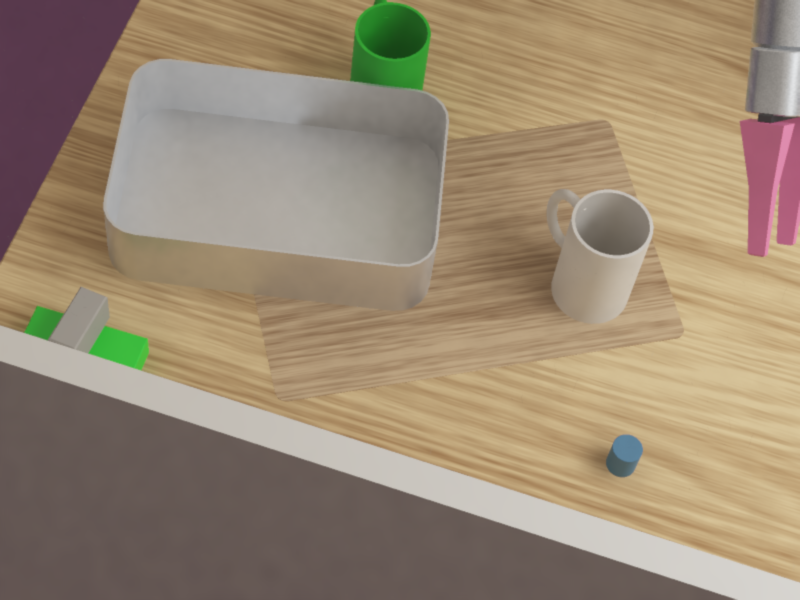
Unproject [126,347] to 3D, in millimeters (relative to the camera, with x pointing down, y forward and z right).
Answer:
(42, 1507, -241)

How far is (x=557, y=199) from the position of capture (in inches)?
61.50

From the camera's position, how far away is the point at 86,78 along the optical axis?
2816mm

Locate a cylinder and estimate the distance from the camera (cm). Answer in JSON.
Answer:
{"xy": [624, 455], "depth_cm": 148.7}

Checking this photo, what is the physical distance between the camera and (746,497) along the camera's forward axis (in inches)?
59.52

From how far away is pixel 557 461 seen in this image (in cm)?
151.5

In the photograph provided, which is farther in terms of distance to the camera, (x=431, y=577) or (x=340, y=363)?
(x=340, y=363)

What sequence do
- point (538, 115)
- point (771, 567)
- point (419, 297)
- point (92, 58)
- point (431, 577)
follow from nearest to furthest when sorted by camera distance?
point (431, 577), point (771, 567), point (419, 297), point (538, 115), point (92, 58)

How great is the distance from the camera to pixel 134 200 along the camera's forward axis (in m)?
1.616

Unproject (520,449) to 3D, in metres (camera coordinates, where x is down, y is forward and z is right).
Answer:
(0.133, 1.518, 0.107)

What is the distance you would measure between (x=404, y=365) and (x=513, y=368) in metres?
0.100

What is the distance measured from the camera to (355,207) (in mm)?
1633

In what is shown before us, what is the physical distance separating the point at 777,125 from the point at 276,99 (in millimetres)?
554

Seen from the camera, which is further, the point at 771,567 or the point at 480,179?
the point at 480,179

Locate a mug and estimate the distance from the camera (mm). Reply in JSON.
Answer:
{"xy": [589, 271], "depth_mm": 1521}

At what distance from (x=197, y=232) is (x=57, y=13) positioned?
4.593ft

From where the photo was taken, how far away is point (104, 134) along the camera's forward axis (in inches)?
65.23

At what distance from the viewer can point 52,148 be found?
273.8cm

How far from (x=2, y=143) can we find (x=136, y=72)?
119.8 centimetres
